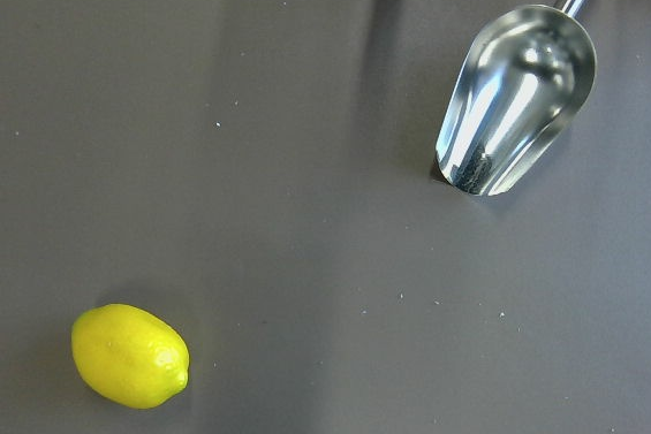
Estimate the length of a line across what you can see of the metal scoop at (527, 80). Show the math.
True size: about 9.4 cm
Edge pixels: (468, 51), (580, 107)
Size in pixels = sqrt((580 - 468)^2 + (107 - 51)^2) = 125 px
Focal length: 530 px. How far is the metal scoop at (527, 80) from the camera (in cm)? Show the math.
Depth = focal length * true size / size in pixels = 530 * 9.4 / 125 = 39.9 cm
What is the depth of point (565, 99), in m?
0.401
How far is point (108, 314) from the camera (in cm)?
37.1
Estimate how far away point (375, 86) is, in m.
0.429
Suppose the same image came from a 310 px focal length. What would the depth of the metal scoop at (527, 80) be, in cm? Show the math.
Depth = focal length * true size / size in pixels = 310 * 9.4 / 125 = 23.3 cm
